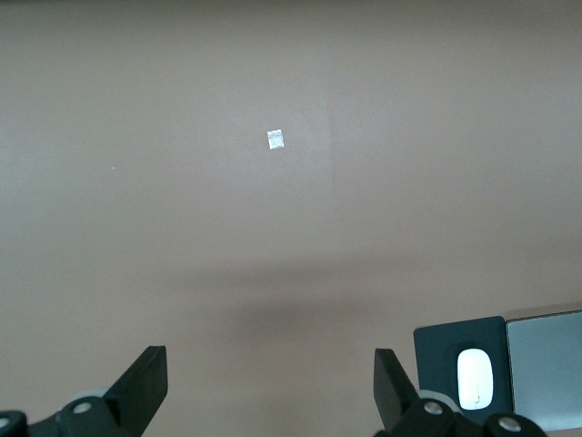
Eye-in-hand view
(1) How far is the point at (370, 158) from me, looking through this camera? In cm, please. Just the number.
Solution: 59.1
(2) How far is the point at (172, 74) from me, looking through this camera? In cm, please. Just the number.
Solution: 57.8
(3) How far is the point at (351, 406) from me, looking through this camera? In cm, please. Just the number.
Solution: 63.1
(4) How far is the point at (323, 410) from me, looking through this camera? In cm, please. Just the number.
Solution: 63.2
